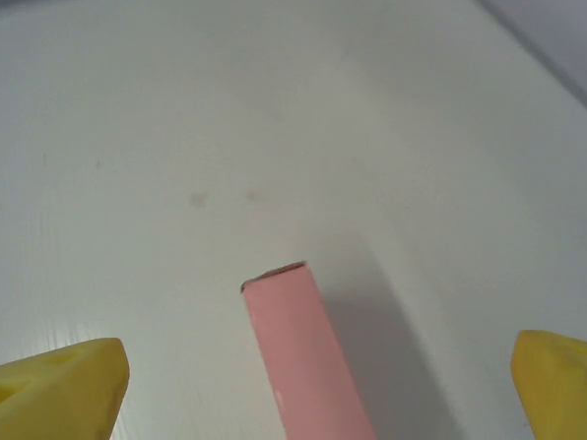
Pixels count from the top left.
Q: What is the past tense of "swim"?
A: swam
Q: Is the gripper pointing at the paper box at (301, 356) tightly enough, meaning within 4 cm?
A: No
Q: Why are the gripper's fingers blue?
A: They're yellow, not blue
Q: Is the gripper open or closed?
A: The gripper is open.
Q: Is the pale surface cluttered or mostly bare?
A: mostly bare
